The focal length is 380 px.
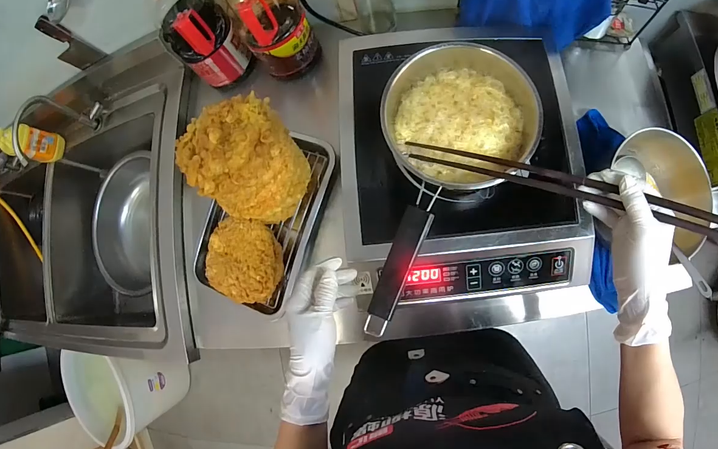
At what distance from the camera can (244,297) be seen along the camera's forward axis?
23.08 inches

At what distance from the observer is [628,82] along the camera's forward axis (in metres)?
0.664

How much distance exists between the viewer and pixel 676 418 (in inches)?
9.97

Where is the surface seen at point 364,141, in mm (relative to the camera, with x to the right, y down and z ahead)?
(6, -117, 526)

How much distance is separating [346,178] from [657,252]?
15.67 inches

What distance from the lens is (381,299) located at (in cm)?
39.6

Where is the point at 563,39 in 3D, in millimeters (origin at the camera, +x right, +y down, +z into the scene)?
(333, -325, 514)

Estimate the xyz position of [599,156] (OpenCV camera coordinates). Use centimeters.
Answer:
(40.4, -12.2, 53.6)

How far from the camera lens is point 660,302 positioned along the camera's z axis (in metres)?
0.261

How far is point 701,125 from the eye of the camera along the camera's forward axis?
50.8 cm

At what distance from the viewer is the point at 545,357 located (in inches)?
48.25

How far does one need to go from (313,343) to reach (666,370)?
0.373 meters

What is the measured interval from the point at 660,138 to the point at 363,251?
0.548 meters

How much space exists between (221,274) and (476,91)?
48.0cm

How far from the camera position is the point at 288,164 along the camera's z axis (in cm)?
53.0

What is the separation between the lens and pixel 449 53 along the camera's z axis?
45.7 cm

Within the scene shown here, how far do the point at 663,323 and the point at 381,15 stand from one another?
680 millimetres

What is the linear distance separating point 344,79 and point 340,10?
223mm
